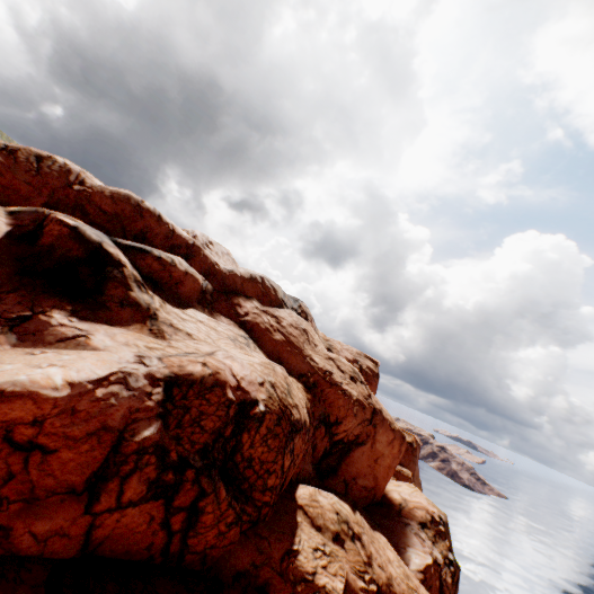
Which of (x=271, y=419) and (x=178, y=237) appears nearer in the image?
(x=271, y=419)

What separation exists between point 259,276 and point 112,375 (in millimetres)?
21256

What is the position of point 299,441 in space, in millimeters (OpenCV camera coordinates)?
(106, 8720, 21276)

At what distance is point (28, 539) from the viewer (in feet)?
39.1

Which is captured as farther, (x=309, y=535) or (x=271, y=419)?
(x=309, y=535)

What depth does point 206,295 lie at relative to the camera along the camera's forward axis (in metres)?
29.8

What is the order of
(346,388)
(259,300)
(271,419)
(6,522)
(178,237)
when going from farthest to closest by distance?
(259,300), (346,388), (178,237), (271,419), (6,522)

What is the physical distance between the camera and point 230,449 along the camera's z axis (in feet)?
56.4

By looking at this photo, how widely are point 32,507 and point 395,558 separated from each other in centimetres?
2319

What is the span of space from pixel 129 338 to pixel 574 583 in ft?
363

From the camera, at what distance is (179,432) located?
50.8ft

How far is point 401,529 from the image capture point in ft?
107

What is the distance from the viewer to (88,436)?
13421mm

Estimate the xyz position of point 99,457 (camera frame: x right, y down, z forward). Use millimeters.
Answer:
(-7649, 6225, 13420)

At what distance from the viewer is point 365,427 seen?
34.2 metres

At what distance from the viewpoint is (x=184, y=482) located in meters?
14.6

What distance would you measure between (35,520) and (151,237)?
66.1 feet

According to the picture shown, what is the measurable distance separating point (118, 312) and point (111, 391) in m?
7.25

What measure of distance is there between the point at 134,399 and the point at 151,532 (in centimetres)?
550

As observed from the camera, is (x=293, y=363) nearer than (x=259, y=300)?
Yes

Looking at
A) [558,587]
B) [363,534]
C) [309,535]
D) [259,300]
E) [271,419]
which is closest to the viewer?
[271,419]

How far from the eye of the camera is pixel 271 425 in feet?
60.8

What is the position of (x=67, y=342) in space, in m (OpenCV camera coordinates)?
(-10.92, 2.18, 16.64)
